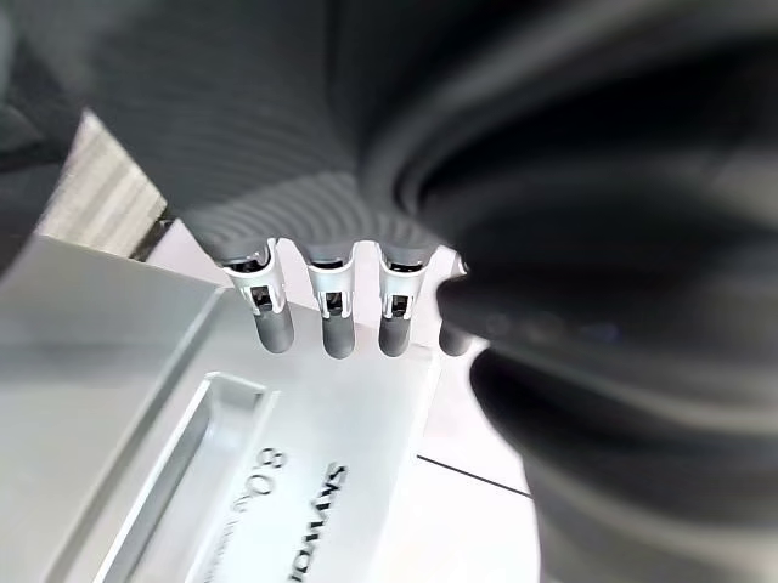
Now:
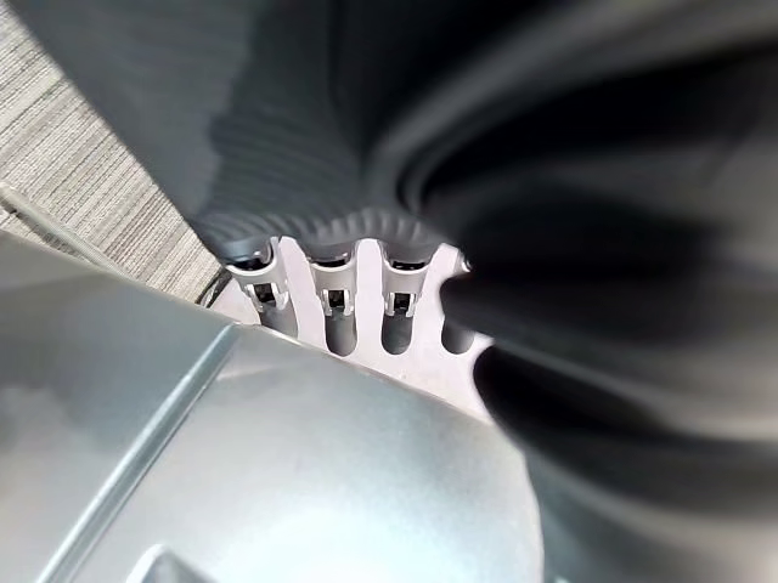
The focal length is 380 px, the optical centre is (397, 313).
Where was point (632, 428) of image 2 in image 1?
on the gripper
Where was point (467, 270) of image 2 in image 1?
on the gripper
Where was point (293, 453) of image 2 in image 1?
hidden
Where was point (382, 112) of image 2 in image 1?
on the gripper
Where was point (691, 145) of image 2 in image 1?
on the gripper
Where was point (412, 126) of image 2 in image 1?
on the gripper
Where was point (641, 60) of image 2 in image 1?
on the gripper
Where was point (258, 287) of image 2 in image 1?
on the gripper
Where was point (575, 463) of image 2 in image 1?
on the gripper
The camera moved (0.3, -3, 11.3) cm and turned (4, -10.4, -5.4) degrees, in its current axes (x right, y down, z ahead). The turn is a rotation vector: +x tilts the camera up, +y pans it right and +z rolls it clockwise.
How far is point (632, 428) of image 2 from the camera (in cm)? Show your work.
Same point in image 1: it moves with the camera, so can't triangulate
Depth by eye ≈ 6.6 cm
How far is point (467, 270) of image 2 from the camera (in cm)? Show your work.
Same point in image 1: it moves with the camera, so can't triangulate
Depth by eye ≈ 8.2 cm
